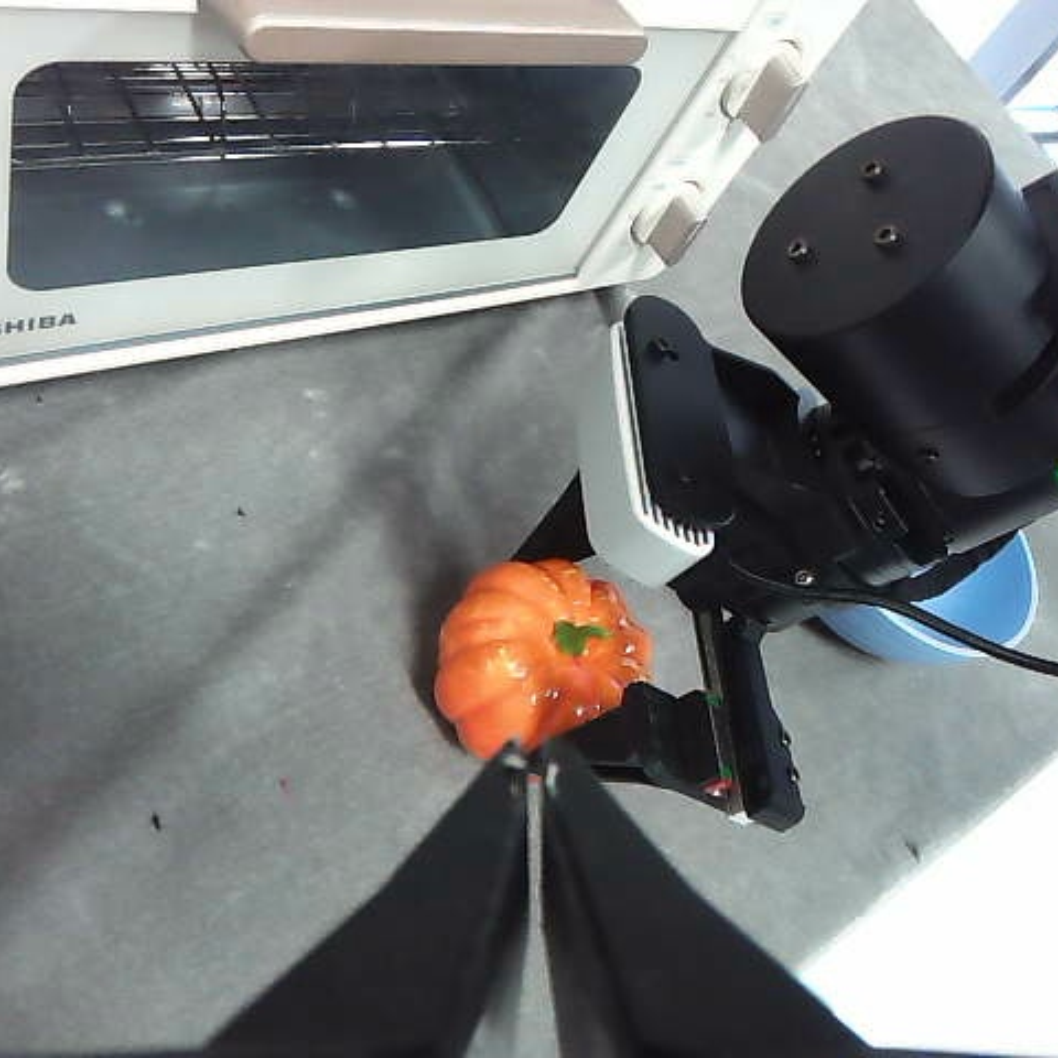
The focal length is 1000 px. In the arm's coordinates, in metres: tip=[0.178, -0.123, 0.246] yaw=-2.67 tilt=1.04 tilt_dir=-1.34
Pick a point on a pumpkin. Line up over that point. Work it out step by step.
Pumpkin: pixel (543, 653)
Going straight down, the gripper lands at: (257, 1042)
Gap right in the image ≈ 0.071 m
Gap up in the image ≈ 0.118 m
Image right, in the arm's axes = (cos(yaw), sin(yaw)) = (cos(-2.67), sin(-2.67)) = (-0.891, -0.454)
Image up, in the arm's axes = (-sin(yaw), cos(yaw)) = (0.454, -0.891)
Move = gap right * image right + gap up * image up = 0.071 * (-0.891, -0.454) + 0.118 * (0.454, -0.891) = (-0.010, -0.137) m
New position = tip + move = (0.178, -0.123) + (-0.010, -0.137) = (0.168, -0.260) m
Length of the move = sqrt((-0.010)^2 + (-0.137)^2) = 0.137 m
Lined up before moving (within 0.02 m)? 0.137 >= 0.02, so no
